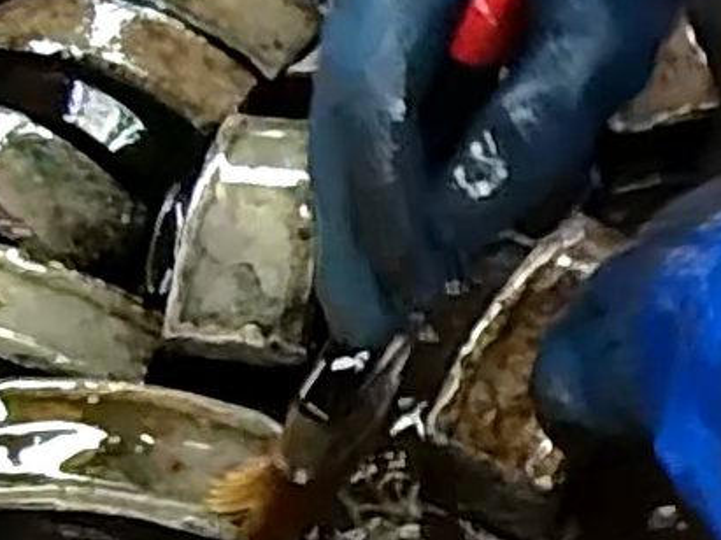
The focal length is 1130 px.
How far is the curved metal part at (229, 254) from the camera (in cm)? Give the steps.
Edges: (260, 116), (232, 361)
Real size ≈ 11.4 cm
Size in the image = √((260 − 232)² + (361 − 116)²) = 247 px
Distance = focal length × real size / size in the image = 1130 × 11.4 / 247 = 52.2 cm
